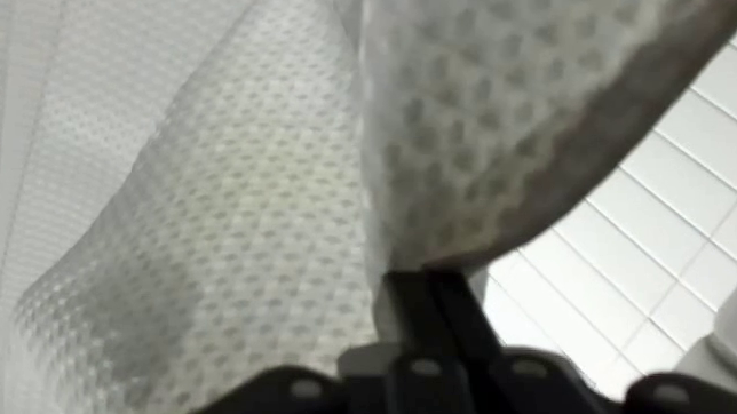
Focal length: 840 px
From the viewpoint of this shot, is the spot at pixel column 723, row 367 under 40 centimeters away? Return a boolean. True
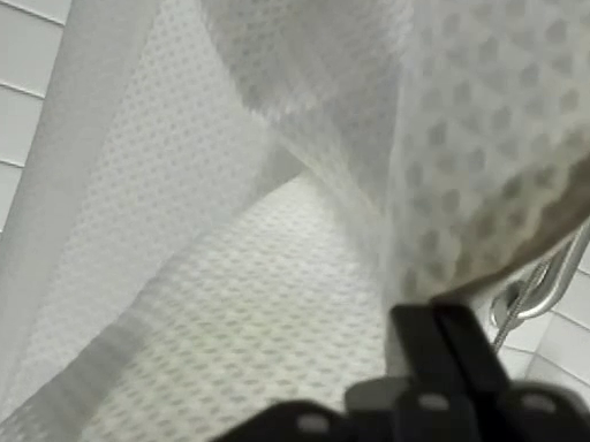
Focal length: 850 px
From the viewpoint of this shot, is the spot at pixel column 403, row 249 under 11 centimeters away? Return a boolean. False
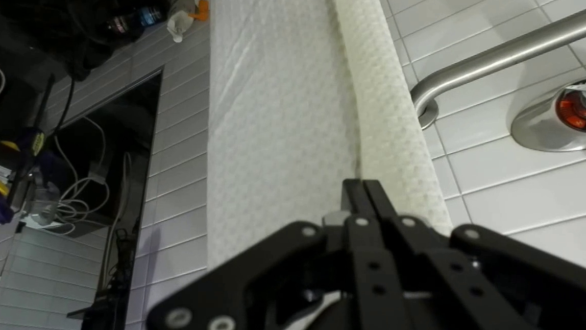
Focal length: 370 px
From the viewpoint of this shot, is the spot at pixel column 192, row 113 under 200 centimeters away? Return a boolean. True
